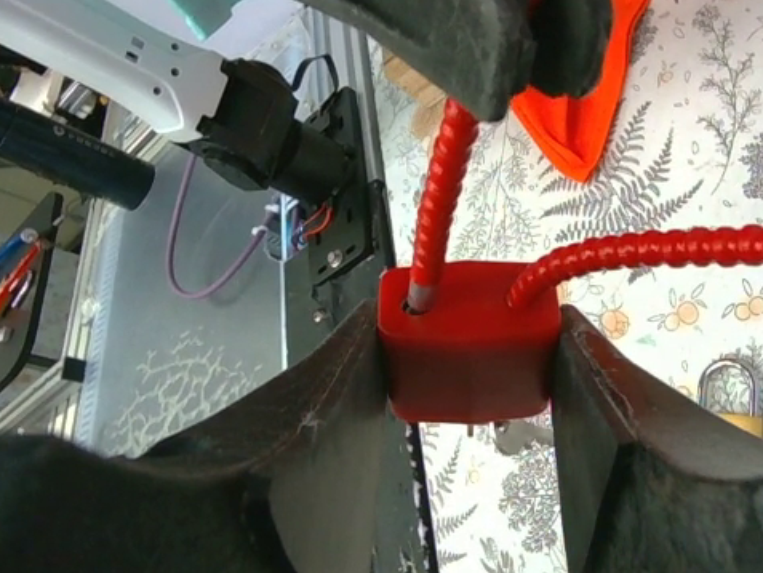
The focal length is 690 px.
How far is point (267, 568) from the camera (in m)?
0.061
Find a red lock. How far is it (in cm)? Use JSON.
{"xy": [471, 349], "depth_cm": 12.5}
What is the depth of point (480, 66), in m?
0.075
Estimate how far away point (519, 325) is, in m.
0.125
